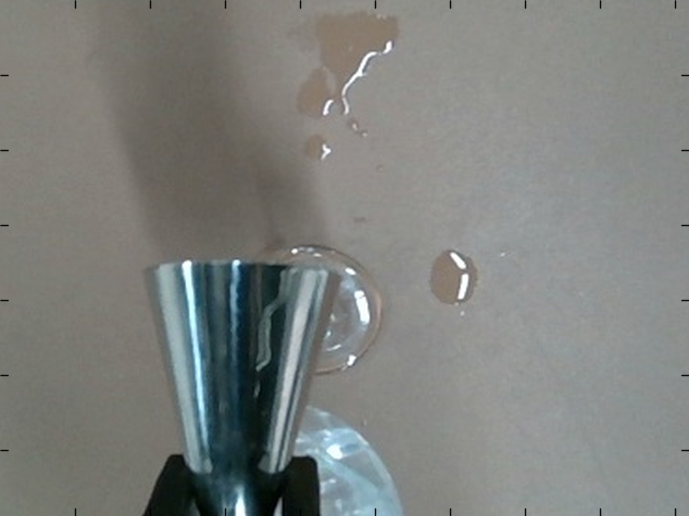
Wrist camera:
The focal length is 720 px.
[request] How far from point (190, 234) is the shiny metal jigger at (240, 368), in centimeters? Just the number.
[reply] 21.0
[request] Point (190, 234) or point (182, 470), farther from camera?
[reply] point (190, 234)
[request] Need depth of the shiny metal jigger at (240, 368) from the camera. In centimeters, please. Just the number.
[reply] 13.1
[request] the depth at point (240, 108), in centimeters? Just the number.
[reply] 30.7
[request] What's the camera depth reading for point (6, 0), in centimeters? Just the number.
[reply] 28.8
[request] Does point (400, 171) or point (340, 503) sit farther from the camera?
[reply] point (400, 171)
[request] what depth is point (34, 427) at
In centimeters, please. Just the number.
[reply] 38.3
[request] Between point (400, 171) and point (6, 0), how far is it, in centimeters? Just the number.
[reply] 18.1
